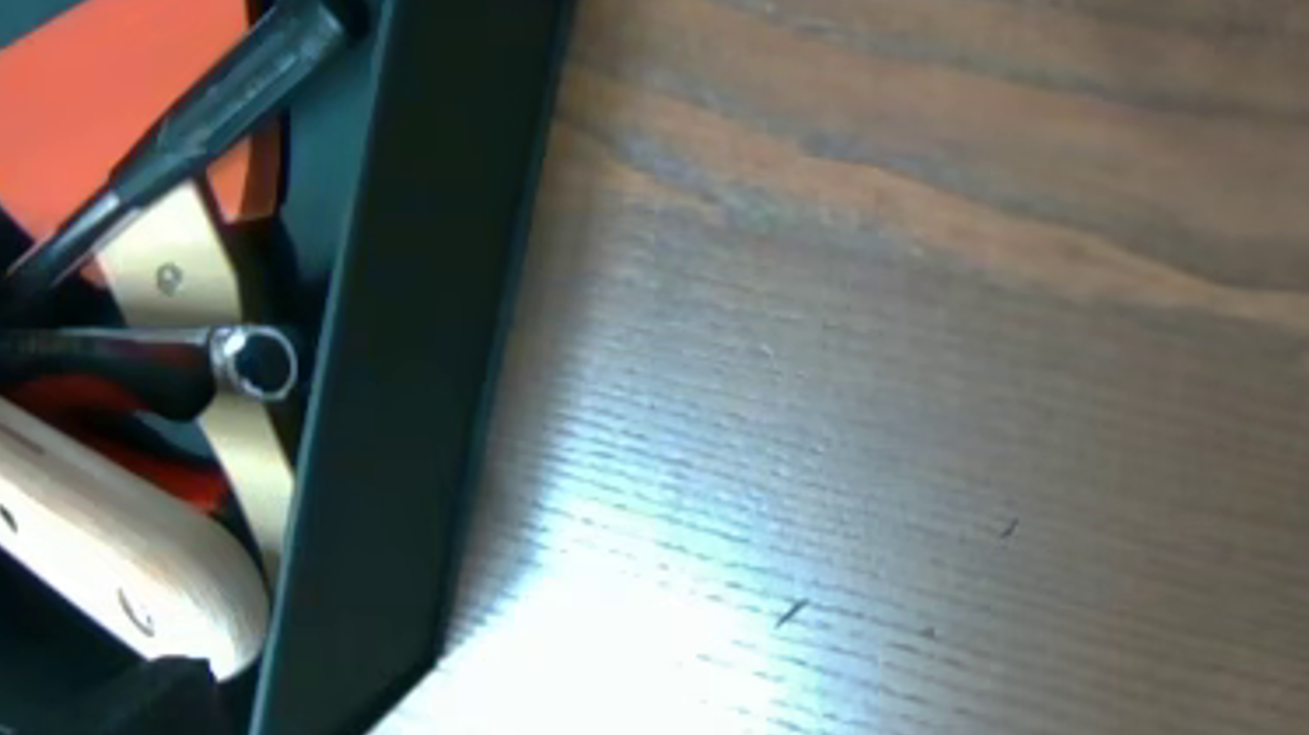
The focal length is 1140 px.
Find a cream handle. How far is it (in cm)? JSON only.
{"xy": [141, 561], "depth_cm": 21.7}
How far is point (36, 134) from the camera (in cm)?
29.1
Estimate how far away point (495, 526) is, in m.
0.295
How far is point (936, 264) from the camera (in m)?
0.269
